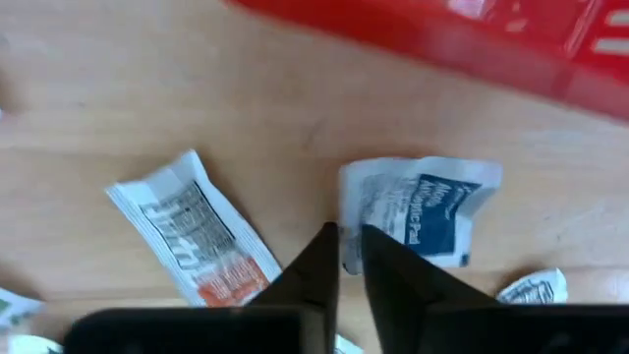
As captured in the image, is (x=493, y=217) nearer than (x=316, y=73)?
No

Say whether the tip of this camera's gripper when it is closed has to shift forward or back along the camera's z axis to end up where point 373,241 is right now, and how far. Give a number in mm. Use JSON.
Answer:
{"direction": "back", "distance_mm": 19}

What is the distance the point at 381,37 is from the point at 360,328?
0.102 m

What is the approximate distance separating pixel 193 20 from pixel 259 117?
2.6 centimetres

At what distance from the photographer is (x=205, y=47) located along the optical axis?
0.238 ft

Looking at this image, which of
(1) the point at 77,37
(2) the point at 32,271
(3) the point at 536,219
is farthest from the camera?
(3) the point at 536,219

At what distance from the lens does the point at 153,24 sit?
0.226 feet

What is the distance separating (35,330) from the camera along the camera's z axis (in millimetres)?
97

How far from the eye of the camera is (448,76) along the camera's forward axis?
3.36 inches

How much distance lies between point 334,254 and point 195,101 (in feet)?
0.169

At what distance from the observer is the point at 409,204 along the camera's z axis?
4.01 inches

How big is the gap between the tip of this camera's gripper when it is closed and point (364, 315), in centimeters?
3.4

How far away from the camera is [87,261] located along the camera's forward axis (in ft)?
0.297

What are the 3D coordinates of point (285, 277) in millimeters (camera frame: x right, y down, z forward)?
(-7, 21, 69)

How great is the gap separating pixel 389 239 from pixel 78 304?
96 mm

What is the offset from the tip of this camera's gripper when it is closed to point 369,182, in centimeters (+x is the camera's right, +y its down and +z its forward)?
(0.5, -1.9, -1.4)

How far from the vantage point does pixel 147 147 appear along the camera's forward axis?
0.080m

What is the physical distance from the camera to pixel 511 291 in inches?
4.94

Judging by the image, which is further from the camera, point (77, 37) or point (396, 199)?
point (396, 199)

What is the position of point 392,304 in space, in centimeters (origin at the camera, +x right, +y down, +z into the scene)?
(1.7, 2.8, 7.3)

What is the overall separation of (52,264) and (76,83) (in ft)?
0.174

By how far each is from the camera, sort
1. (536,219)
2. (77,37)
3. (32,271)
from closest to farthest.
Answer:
(77,37) < (32,271) < (536,219)

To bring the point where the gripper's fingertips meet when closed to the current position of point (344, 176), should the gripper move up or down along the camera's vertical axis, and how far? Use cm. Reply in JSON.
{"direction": "up", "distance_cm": 2.0}

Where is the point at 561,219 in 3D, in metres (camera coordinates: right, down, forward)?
(0.089, 0.014, 0.115)

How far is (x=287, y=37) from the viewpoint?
7.5 cm

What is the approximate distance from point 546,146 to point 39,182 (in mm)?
145

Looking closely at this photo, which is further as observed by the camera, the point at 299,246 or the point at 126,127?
the point at 299,246
